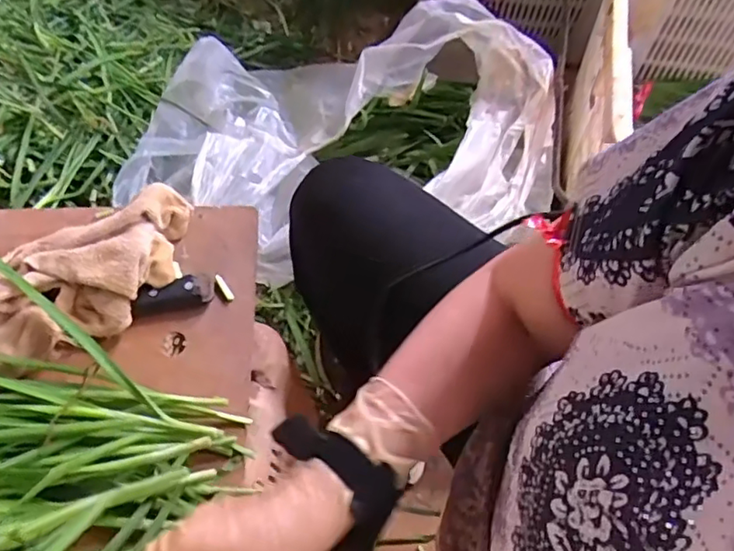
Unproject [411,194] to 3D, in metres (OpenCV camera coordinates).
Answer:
(0.042, -0.077, 0.577)

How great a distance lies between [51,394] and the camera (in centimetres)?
45.9

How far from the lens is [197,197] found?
2.508 ft

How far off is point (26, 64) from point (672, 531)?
111.1cm

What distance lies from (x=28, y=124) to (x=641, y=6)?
0.954 meters

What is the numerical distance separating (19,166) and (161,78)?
0.293m

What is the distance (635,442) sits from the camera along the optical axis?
24.2 cm

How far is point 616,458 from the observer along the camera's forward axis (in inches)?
9.70

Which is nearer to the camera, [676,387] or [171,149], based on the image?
[676,387]

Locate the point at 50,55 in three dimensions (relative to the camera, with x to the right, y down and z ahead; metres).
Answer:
(-0.534, -0.371, 0.994)

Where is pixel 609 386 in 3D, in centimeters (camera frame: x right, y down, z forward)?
(10.4, 4.8, 26.4)

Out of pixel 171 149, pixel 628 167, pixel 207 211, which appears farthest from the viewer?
pixel 171 149

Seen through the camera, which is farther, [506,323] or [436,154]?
[436,154]

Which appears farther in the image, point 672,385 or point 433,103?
point 433,103

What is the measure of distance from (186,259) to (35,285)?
0.130m

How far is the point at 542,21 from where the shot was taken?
3.849 ft

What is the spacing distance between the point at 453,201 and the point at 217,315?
35.9cm

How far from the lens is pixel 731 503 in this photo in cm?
20.6

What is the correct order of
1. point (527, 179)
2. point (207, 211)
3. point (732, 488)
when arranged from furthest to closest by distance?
1. point (527, 179)
2. point (207, 211)
3. point (732, 488)

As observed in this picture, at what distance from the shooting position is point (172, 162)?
0.932 m

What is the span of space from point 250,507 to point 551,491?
169mm

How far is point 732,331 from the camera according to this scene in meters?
0.219

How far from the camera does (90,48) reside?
104.0 cm
